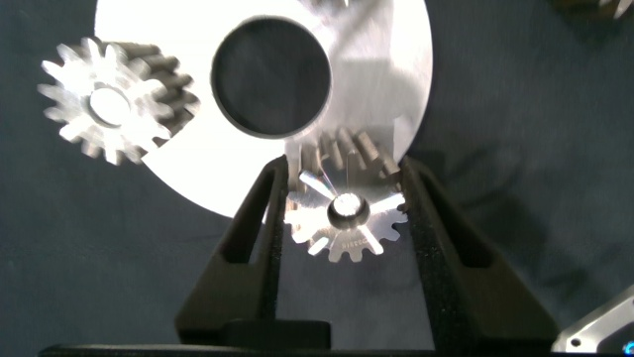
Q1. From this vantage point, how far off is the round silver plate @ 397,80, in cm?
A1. 14.2 centimetres

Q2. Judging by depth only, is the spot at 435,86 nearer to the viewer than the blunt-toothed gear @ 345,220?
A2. no

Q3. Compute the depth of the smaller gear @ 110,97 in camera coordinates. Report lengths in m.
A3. 0.109 metres

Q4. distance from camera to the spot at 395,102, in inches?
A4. 5.7 inches

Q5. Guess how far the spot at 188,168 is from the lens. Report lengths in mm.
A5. 149 millimetres

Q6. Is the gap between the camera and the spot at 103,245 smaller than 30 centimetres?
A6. yes

